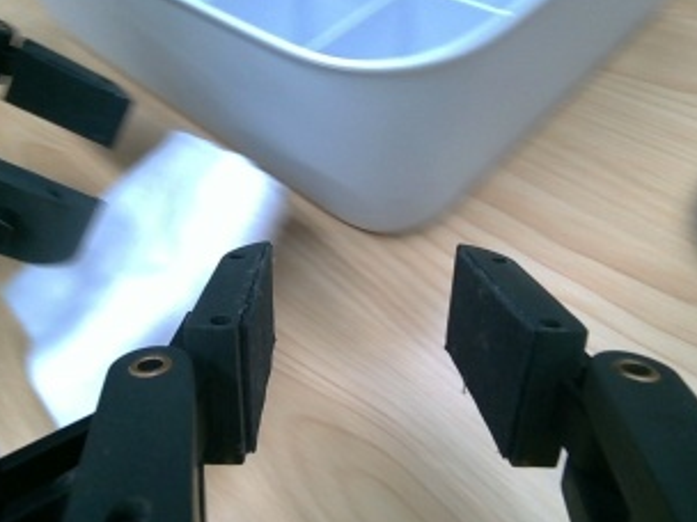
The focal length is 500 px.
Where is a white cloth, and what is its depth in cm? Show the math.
Location: (196, 204)
Opposite edges: (28, 368), (249, 163)
Size in pixels = √((249 − 28)² + (368 − 163)²) = 301 px
True size ≈ 10.9 cm
Depth = focal length × true size / size in pixels = 500 × 10.9 / 301 = 18.1 cm
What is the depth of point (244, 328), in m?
0.07
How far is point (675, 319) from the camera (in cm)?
16.1
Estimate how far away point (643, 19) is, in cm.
24.0
